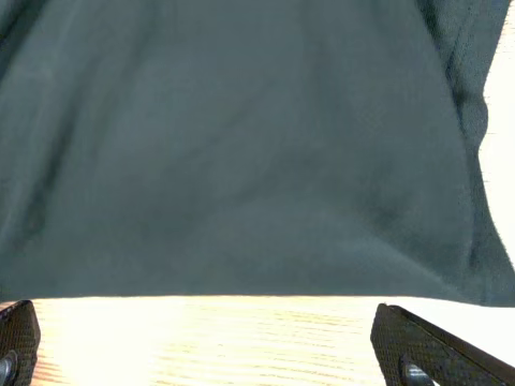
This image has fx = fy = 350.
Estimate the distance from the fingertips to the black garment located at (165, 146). 16.8 cm
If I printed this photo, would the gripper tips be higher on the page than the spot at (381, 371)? yes
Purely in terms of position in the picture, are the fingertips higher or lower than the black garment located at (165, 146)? lower
